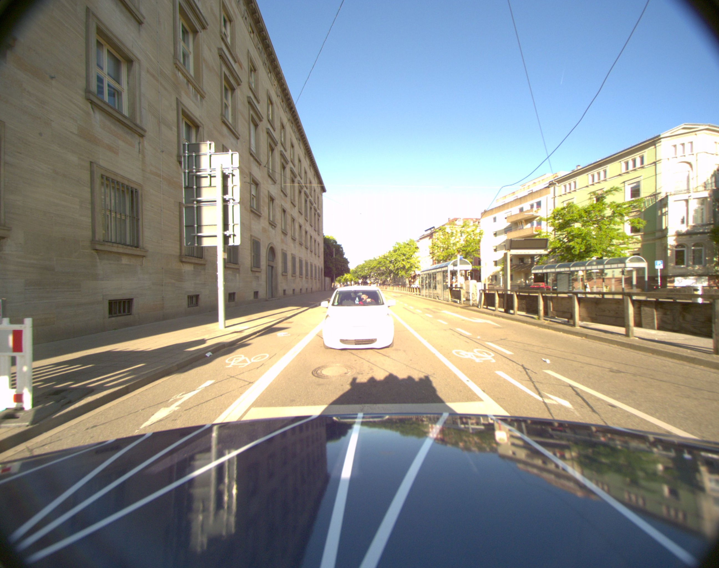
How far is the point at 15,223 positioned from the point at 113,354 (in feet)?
11.4

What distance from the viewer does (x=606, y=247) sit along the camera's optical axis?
25649 millimetres

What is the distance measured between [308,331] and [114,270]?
6107 millimetres

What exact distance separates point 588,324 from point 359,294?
6.31m

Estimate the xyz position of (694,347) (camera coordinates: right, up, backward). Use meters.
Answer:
(7.21, -1.32, -5.45)

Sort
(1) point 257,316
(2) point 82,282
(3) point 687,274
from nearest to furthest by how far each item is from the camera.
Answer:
(2) point 82,282, (1) point 257,316, (3) point 687,274

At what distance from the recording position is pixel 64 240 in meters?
6.35

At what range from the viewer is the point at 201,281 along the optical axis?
1177cm

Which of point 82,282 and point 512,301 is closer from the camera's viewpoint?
point 82,282

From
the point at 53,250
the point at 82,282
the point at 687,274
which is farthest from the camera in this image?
the point at 687,274

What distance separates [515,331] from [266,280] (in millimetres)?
17104

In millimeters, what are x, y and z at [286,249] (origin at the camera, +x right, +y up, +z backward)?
(-7377, 3657, -24963)

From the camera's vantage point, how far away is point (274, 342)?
7549 millimetres

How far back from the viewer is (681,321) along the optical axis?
15.9ft

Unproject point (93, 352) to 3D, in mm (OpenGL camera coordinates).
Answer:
(-6121, -1499, -5777)

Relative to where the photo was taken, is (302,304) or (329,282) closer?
(302,304)

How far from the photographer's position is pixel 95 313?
7.06 meters

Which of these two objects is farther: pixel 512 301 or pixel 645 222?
pixel 645 222

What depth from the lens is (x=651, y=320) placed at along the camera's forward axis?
210 inches

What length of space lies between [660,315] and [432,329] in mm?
5190

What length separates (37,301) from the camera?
19.0 feet

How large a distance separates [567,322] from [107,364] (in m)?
11.5

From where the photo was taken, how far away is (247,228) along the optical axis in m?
16.5
